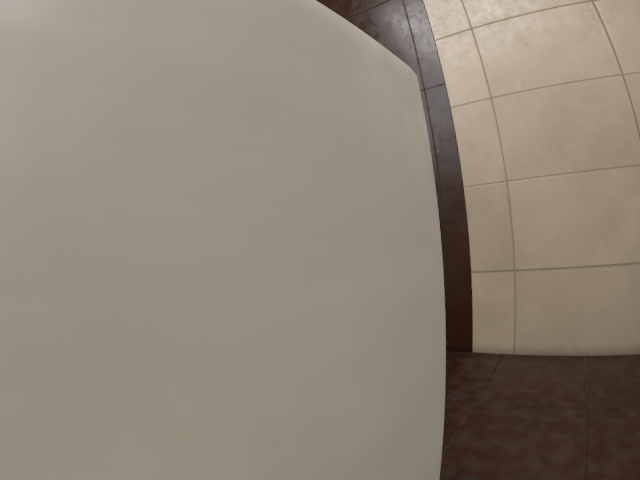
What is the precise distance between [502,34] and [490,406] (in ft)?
3.94

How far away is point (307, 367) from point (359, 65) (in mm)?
109

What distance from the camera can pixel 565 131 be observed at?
2.641ft

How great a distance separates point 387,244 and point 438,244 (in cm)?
5.4

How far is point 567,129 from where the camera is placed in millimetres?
799

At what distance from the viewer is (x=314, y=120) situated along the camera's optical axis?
9.2 centimetres

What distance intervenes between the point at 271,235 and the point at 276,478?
0.07 m

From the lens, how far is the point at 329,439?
0.09 metres

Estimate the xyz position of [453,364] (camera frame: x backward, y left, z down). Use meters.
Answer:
(-0.996, -0.453, 0.423)

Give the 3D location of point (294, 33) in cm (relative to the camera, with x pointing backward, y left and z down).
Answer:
(-8.8, 0.8, -6.5)

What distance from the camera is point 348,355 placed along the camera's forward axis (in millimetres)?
97

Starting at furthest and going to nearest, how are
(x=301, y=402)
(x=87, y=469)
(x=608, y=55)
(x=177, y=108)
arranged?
(x=608, y=55)
(x=301, y=402)
(x=177, y=108)
(x=87, y=469)

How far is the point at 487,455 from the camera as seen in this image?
499mm

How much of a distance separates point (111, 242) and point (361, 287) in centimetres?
7.5

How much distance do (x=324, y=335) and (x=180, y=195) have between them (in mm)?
54

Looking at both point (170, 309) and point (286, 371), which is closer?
point (170, 309)

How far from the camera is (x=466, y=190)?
1061 mm

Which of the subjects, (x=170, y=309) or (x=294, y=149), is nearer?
(x=170, y=309)

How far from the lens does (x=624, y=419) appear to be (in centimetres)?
42.5

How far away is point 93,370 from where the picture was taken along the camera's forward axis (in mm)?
44

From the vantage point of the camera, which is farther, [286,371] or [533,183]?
[533,183]

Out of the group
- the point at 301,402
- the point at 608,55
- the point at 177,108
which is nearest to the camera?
the point at 177,108

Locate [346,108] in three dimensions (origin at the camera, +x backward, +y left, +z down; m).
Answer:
(-0.105, -0.009, -0.045)
